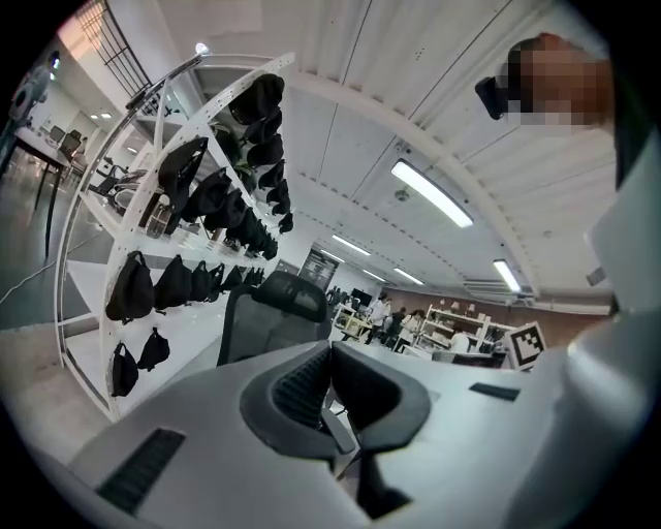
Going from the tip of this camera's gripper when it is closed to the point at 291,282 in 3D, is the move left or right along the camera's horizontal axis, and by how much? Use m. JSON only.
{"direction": "left", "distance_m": 0.187}

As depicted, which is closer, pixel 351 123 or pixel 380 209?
pixel 351 123

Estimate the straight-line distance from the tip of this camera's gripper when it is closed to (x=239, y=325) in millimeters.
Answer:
663

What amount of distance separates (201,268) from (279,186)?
87.9 centimetres

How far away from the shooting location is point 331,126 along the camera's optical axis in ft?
5.222

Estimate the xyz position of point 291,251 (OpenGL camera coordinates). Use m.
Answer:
(-1.291, 0.408, -5.159)

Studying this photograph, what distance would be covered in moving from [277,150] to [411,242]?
3566mm

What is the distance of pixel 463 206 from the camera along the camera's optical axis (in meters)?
1.742

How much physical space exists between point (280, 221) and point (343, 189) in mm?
1593

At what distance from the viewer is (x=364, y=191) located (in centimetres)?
262.9

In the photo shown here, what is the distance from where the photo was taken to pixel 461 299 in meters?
3.780

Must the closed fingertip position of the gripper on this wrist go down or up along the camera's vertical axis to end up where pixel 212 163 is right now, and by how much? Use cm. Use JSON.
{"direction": "up", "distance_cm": 45.0}

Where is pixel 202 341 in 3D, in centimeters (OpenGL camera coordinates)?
(-119.5, -73.5, -113.1)

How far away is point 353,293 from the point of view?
5.348 m

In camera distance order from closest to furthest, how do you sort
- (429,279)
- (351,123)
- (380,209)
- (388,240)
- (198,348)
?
(198,348) < (351,123) < (380,209) < (388,240) < (429,279)

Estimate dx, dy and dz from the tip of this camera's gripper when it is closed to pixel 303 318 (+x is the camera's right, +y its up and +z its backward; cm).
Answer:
(-14.3, -22.5, -64.3)

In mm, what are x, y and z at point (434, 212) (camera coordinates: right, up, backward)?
(1720, 848, -2216)

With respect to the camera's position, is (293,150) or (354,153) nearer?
(354,153)

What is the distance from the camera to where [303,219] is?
16.409 ft

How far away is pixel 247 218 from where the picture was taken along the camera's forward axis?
0.907 meters

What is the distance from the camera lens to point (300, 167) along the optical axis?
8.917ft

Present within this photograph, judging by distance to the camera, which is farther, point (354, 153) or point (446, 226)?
point (446, 226)

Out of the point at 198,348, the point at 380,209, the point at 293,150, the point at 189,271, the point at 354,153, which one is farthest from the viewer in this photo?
the point at 380,209

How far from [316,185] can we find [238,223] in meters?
2.705

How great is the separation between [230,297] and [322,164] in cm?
258.9

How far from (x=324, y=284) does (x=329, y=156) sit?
4.041 m

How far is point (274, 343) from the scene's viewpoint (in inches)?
25.99
